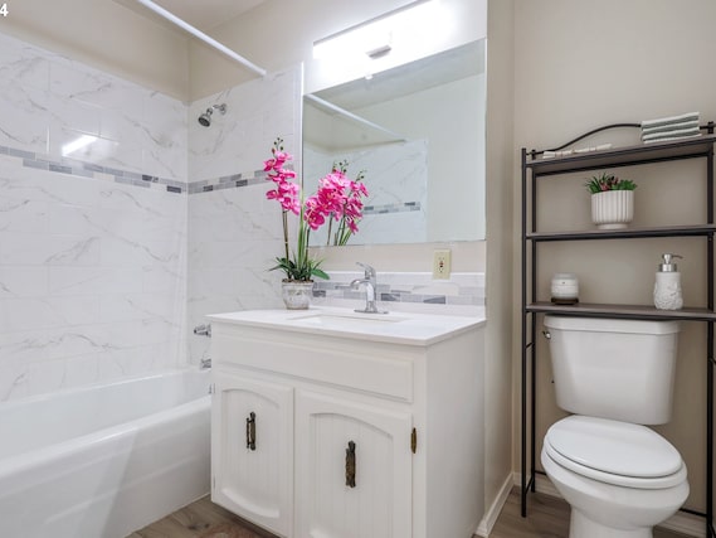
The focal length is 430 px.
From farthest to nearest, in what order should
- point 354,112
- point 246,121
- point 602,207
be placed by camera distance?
point 246,121
point 354,112
point 602,207

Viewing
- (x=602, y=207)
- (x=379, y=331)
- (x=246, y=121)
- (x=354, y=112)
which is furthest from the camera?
(x=246, y=121)

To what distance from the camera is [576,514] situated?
1425mm

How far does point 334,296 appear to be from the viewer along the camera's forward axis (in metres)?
2.09

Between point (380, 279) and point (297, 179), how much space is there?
0.70 meters

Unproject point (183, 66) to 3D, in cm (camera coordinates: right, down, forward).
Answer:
(-110, -127, 272)

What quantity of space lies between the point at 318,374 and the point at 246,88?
178 centimetres

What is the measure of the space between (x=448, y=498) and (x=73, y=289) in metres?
2.00

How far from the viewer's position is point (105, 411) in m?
2.20

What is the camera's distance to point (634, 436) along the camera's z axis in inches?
56.1

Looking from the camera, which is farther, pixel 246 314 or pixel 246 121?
pixel 246 121

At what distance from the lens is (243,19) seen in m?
2.47

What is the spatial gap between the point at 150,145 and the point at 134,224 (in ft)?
1.57

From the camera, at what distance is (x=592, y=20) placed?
5.97ft

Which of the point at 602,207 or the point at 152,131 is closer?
the point at 602,207

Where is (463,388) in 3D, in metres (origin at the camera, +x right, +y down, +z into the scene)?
(0.36, 0.40, 1.47)

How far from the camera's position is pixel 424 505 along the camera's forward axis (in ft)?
4.00

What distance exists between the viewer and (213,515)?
1.77 meters

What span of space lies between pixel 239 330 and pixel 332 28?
1493 millimetres

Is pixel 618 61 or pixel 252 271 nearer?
pixel 618 61

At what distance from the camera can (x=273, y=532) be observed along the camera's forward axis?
1543mm

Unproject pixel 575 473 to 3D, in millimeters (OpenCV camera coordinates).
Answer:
(640, 600, 1286)

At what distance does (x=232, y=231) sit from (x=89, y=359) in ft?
3.27
